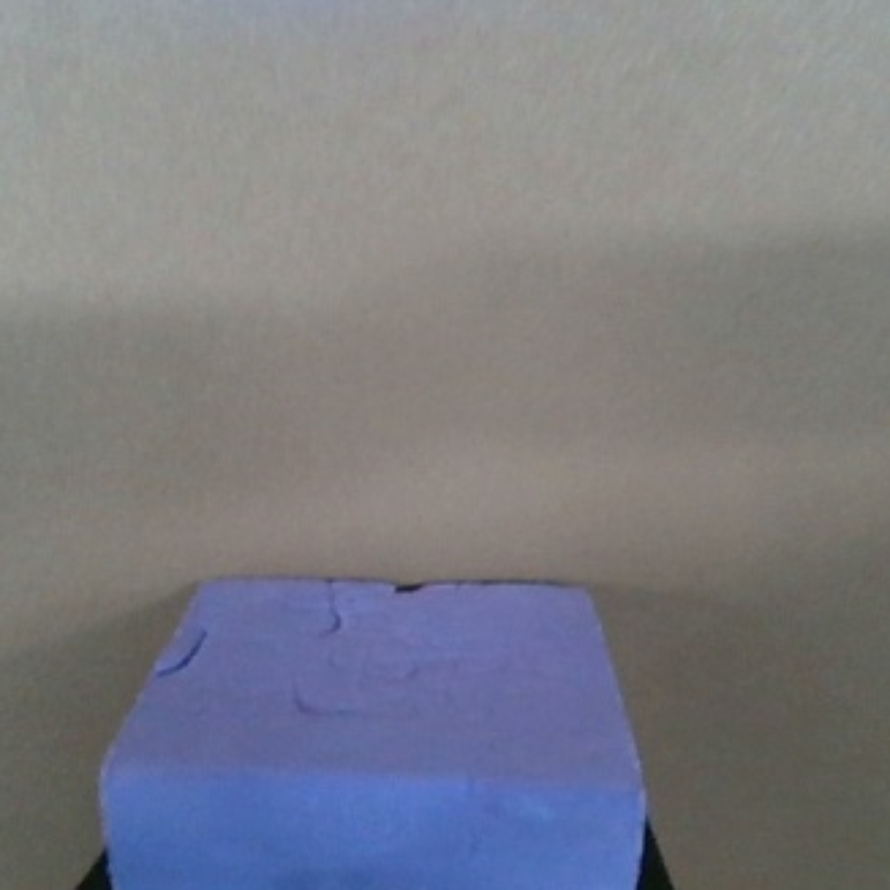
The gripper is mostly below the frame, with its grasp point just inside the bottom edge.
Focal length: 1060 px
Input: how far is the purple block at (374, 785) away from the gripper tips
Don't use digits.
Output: Fifty-seven millimetres.
